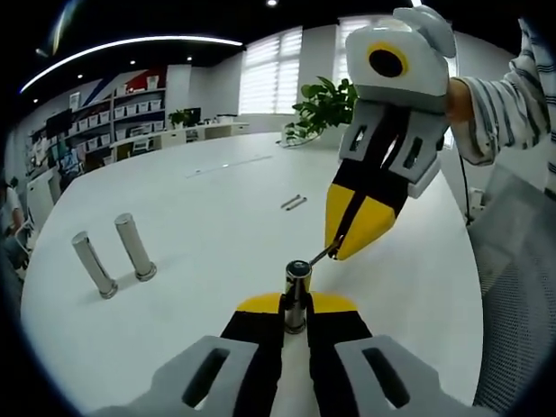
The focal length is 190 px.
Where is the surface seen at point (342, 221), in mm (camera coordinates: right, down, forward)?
(43, 8, 121)

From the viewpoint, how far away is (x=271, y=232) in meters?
0.231

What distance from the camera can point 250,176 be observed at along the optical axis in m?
0.421

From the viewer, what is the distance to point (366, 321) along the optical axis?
0.121 meters

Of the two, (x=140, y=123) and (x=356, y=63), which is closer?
(x=356, y=63)

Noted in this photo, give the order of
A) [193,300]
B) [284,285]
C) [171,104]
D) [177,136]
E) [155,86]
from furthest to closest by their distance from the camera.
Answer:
[171,104] > [155,86] > [177,136] > [284,285] > [193,300]

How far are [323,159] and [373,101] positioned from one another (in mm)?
493

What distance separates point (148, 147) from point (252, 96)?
2560mm

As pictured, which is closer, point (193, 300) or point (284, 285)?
point (193, 300)

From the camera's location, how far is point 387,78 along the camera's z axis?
92 mm

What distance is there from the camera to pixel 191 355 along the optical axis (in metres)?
0.046

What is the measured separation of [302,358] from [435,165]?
0.507 ft

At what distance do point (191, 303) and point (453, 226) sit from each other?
424 mm

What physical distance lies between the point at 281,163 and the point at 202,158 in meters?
0.268

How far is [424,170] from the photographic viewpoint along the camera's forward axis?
91 mm

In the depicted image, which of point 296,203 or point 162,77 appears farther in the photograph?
point 162,77

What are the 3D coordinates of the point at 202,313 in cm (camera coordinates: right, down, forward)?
(-6.1, 8.2, 12.6)

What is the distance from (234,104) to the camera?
396.9cm

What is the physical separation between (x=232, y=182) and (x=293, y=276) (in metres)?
0.320

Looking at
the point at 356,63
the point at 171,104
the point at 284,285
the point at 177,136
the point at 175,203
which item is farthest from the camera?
the point at 171,104

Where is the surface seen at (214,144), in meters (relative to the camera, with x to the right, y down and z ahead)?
(-0.310, -0.305, 0.848)

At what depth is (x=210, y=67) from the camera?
4.295 m

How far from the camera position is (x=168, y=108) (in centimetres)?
386.4
